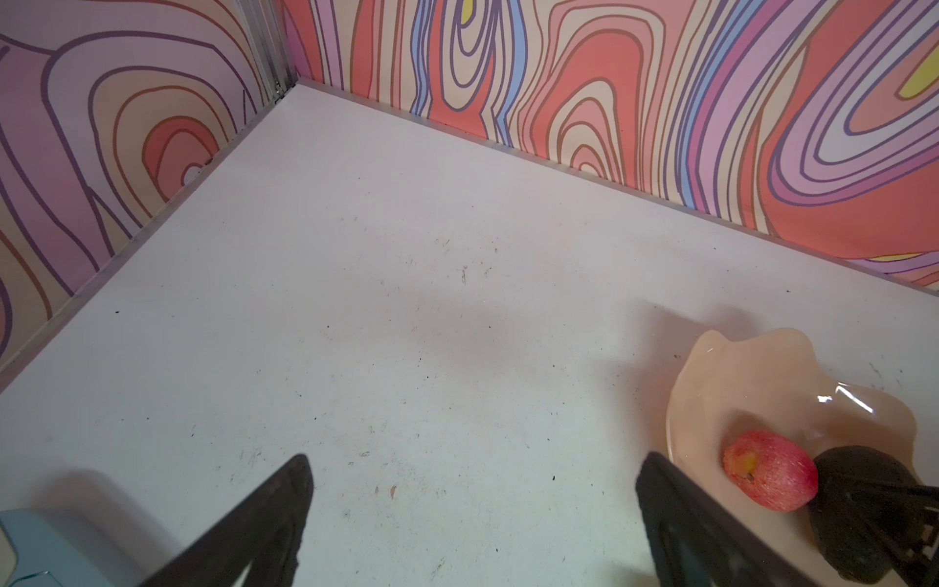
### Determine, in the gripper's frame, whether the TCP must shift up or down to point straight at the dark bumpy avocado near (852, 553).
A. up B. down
B.

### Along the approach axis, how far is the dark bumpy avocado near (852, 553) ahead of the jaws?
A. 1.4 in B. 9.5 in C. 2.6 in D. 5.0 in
C.

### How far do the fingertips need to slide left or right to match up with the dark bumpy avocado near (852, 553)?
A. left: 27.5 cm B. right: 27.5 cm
B.

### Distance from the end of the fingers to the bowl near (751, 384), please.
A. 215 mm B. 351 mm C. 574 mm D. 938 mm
B.

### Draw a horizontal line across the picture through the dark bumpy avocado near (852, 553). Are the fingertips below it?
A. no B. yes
A.

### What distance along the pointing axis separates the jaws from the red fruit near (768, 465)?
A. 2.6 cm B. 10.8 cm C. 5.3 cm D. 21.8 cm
B.

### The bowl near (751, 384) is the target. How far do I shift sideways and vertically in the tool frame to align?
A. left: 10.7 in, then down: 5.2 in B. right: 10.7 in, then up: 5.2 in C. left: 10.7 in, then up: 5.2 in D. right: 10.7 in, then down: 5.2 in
D.

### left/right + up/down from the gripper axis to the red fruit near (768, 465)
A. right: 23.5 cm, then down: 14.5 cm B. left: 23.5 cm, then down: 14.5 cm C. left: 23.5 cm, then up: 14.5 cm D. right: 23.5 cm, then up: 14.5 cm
A.

